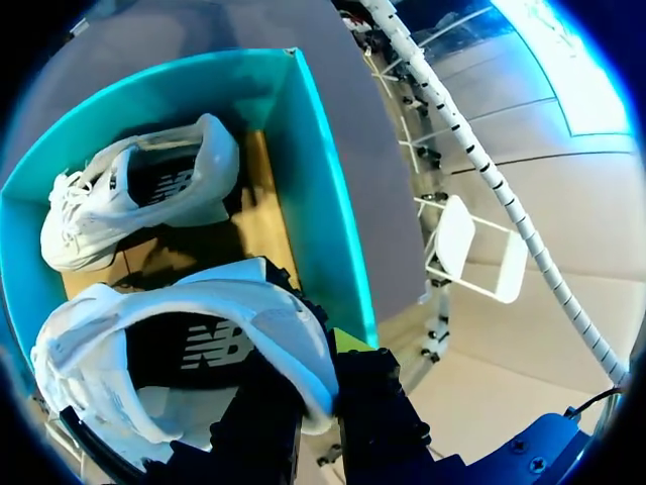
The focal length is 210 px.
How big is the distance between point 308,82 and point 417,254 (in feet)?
1.091

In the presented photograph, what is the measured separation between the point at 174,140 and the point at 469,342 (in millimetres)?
1922

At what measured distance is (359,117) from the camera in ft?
0.997

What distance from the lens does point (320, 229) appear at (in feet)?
0.551

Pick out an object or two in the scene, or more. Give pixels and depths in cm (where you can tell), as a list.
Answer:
- held sneaker (173,345)
- shoebox (324,201): 15.0 cm

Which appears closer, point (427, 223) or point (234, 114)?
point (234, 114)

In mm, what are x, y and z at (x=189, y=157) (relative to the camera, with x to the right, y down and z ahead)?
(-133, -91, 171)

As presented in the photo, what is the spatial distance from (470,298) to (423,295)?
1332 millimetres

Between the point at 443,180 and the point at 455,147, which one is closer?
the point at 455,147

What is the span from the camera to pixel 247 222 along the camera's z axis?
238 millimetres

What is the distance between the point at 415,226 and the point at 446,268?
2.484 ft

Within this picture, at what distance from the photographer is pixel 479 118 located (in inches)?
34.74

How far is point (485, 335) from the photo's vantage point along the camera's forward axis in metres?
1.130

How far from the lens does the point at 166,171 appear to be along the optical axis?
0.163m

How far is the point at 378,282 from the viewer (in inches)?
12.86

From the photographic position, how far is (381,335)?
1.310m

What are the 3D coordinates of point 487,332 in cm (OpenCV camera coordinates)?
(120.5, 62.0, 111.2)

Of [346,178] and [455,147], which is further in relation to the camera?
[455,147]
